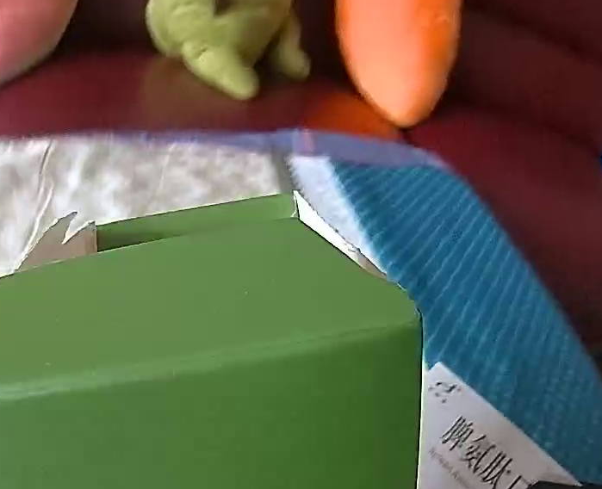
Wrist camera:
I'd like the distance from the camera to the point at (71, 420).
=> 5.6 centimeters
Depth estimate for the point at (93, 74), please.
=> 71.1 centimeters
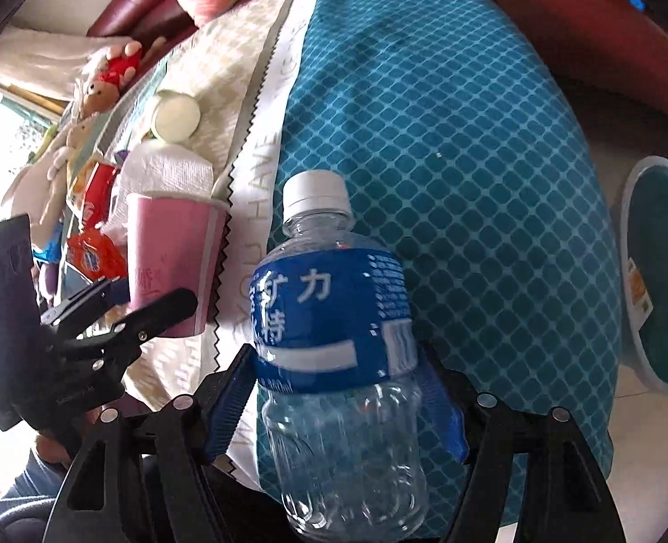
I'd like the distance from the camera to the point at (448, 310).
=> 12.4 centimeters
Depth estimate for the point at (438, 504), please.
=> 10.7 centimeters
